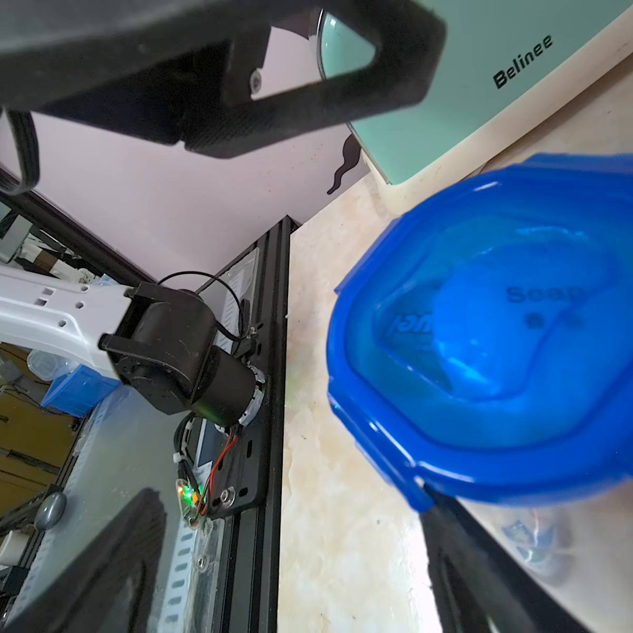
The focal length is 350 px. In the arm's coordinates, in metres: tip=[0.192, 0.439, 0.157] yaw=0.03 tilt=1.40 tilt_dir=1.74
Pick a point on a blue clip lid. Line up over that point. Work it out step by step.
Blue clip lid: pixel (519, 319)
Spot straight below the gripper: (488, 622)
Offset right in the image ≈ 0.069 m
Offset up in the image ≈ 0.025 m
Image right, in the arm's axes = (cos(yaw), sin(yaw)) = (cos(0.03), sin(0.03)) = (1.000, 0.030)
Image up, in the arm's axes = (-sin(yaw), cos(yaw)) = (-0.030, 1.000)
Move = offset right * image right + offset up * image up = 0.069 * (1.000, 0.030) + 0.025 * (-0.030, 1.000) = (0.068, 0.027) m
New position = tip + move = (0.192, 0.439) + (0.068, 0.027) = (0.260, 0.466) m
Distance to move = sqrt(0.068^2 + 0.027^2) = 0.073 m
Already lined up (within 0.02 m)? 0.073 >= 0.02, so no
